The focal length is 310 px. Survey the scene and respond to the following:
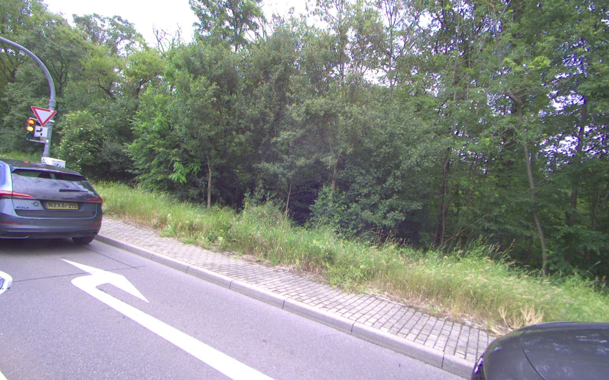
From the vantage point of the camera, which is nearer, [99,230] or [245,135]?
[99,230]

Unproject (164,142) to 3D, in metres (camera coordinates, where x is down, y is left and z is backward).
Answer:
(-2.50, 6.61, -14.62)

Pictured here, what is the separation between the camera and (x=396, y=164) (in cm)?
1014

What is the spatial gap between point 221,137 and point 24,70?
15211mm

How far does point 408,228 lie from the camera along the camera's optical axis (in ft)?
45.9

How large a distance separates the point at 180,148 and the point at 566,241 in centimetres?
1565

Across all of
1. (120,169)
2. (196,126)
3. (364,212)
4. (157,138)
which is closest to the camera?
(364,212)

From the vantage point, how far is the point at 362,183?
10182 millimetres

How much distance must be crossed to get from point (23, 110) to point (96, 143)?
7422 millimetres

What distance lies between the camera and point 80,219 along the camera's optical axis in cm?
555

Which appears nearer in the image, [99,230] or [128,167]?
[99,230]

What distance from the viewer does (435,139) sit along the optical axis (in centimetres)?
985

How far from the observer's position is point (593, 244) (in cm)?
887

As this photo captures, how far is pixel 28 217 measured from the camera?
5.00 m

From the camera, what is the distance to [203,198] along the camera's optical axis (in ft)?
47.5

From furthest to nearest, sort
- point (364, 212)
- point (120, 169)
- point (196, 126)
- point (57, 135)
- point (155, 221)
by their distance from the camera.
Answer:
point (57, 135), point (120, 169), point (196, 126), point (364, 212), point (155, 221)

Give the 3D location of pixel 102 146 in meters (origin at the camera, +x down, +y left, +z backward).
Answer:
(-3.10, 12.54, -19.32)

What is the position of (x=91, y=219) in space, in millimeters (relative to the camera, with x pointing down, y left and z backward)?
(373, 3951, -5775)

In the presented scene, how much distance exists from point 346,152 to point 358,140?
0.59 metres

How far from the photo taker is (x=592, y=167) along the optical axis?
8.73m

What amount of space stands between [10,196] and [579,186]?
42.6ft

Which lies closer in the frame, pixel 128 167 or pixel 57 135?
pixel 128 167

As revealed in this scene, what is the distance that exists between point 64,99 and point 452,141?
2295cm
